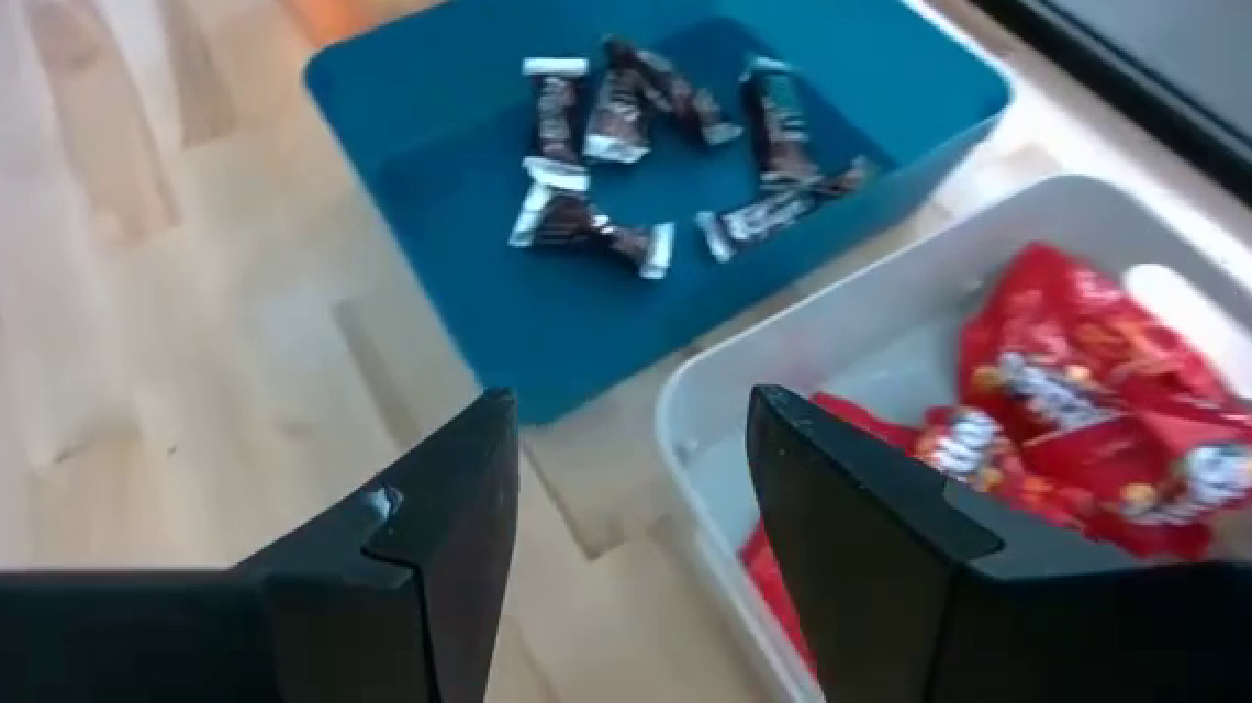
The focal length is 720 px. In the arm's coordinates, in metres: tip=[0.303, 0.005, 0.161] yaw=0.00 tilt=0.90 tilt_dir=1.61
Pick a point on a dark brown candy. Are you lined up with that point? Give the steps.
Dark brown candy: at (556, 75)
Spot straight below the gripper: (640, 603)
Gap right in the picture ≈ -0.033 m
Gap up in the picture ≈ 0.245 m
Picture right, in the arm's axes = (cos(yaw), sin(yaw)) = (cos(0.00), sin(0.00)) = (1.000, 0.000)
Picture up, in the arm's axes = (-sin(yaw), cos(yaw)) = (0.000, 1.000)
Move = gap right * picture right + gap up * picture up = -0.033 * (1.000, 0.000) + 0.245 * (0.000, 1.000) = (-0.033, 0.245) m
New position = tip + move = (0.303, 0.005) + (-0.033, 0.245) = (0.270, 0.250) m
Distance to move = sqrt((-0.033)^2 + 0.245^2) = 0.247 m
Lined up (within 0.02 m)? 0.247 >= 0.02, so no
